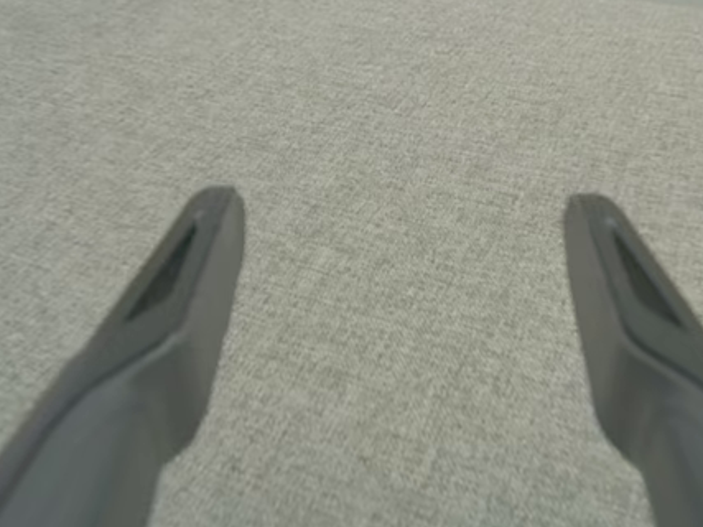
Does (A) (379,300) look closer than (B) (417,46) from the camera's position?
Yes

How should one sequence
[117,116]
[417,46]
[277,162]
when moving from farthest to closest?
[417,46] → [117,116] → [277,162]

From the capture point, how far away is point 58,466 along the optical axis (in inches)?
2.83

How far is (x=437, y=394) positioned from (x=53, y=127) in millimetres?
156

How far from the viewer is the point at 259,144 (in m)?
0.238

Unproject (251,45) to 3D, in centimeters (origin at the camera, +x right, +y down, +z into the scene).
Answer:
(-3.7, -8.0, 28.9)

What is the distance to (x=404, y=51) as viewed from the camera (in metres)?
0.278

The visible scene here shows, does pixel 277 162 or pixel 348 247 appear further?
pixel 277 162

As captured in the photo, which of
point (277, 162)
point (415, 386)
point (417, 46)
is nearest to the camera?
point (415, 386)

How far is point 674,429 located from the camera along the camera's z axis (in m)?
0.077

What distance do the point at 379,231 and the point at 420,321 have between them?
0.031m

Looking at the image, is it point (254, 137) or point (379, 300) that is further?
point (254, 137)

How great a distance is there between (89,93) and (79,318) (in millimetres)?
105

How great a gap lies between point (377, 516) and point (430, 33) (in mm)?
189

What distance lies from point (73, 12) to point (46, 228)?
14.2cm

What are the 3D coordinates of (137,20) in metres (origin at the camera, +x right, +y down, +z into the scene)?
(-0.085, -0.096, 0.312)

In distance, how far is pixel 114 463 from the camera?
2.94 inches

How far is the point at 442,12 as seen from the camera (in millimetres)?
307

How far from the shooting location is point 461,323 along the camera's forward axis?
0.597 ft

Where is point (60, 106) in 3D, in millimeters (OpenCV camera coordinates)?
(-96, -52, 263)

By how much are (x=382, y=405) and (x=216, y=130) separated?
4.46 inches

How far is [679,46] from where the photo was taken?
10.85 inches

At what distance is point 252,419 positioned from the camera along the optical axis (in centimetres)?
17.0
